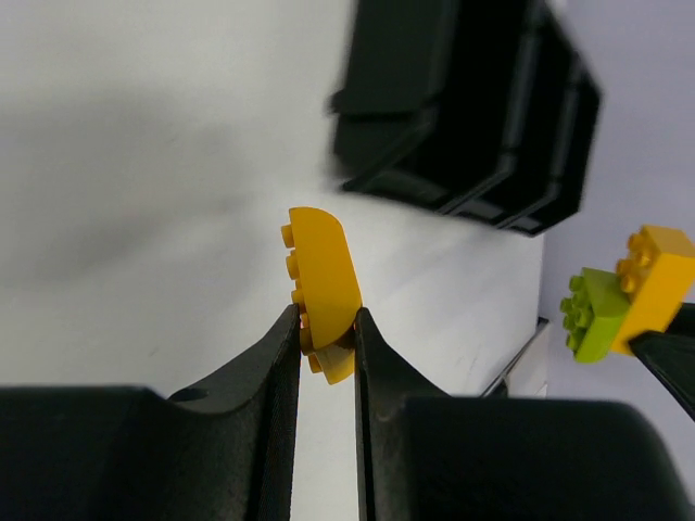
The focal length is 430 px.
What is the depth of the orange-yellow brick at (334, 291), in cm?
14.1
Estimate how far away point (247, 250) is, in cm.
25.3
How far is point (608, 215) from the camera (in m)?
0.627
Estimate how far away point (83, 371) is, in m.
0.196
